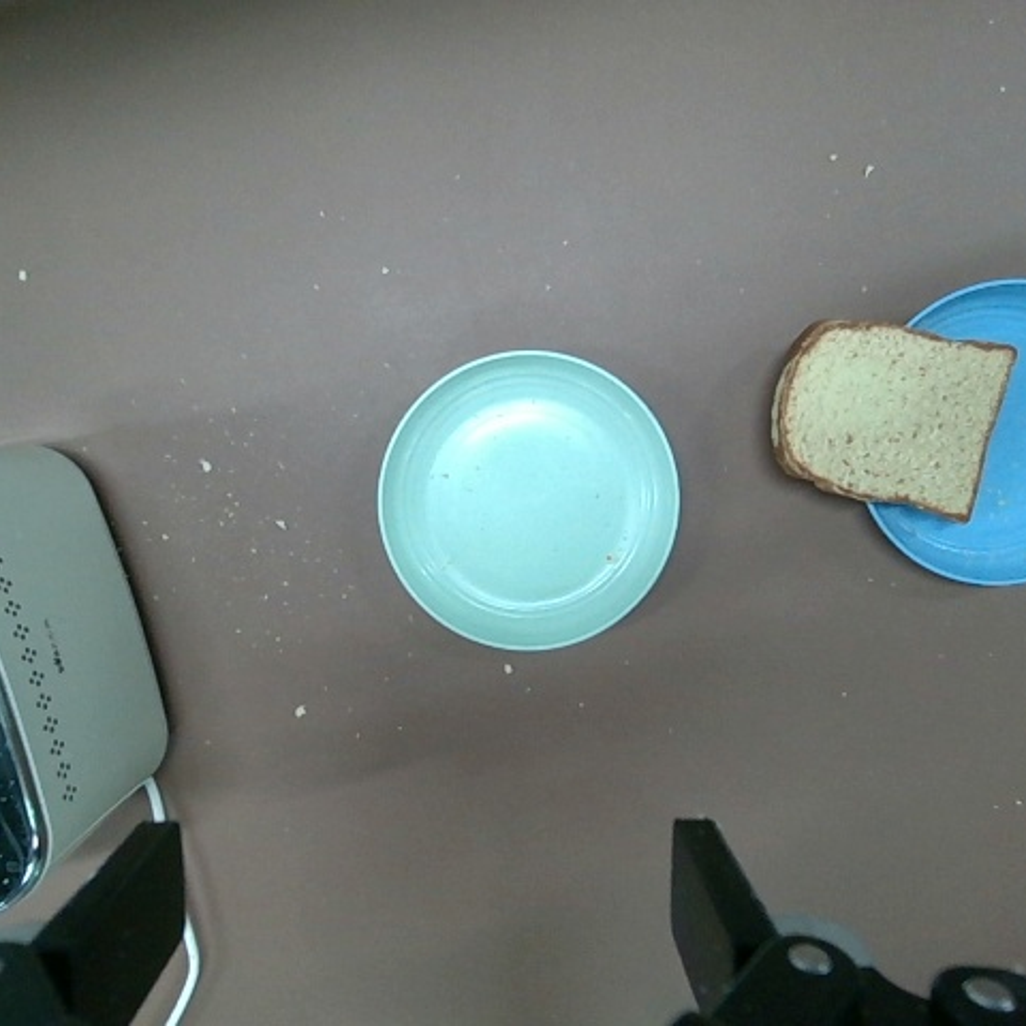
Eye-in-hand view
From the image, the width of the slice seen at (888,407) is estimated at 5.6 in.
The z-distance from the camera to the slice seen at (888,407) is 20.0 in.
